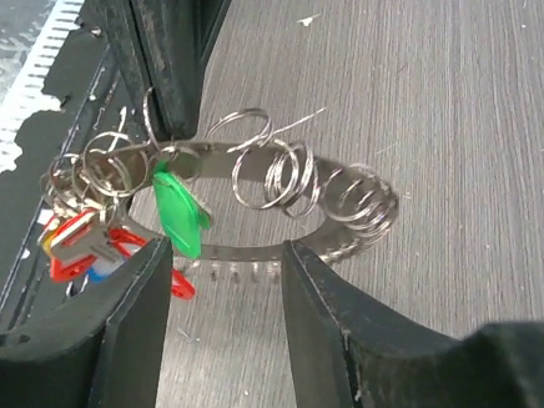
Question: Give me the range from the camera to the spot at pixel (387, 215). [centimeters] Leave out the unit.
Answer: 18.0

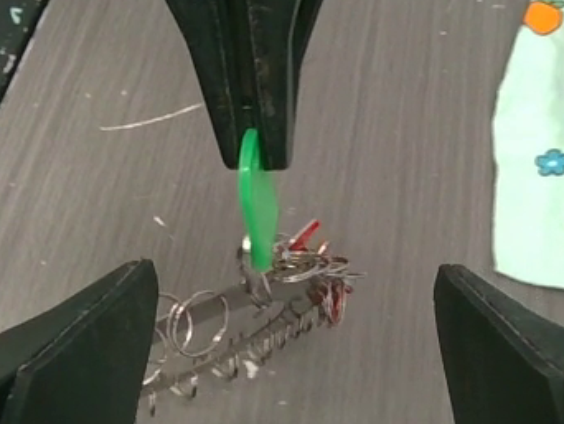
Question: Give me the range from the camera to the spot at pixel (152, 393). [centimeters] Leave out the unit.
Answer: 37.1

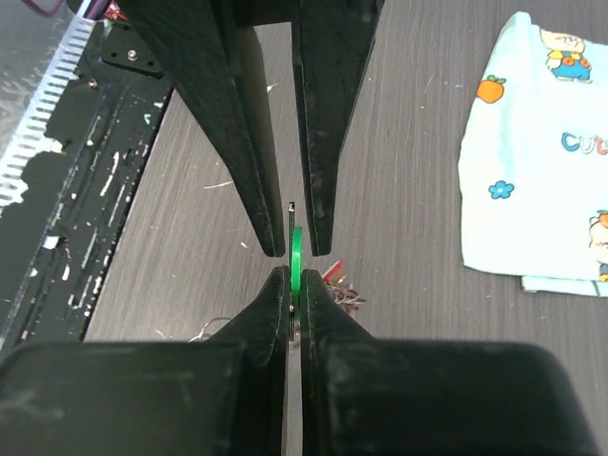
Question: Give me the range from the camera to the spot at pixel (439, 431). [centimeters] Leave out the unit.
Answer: 3.0

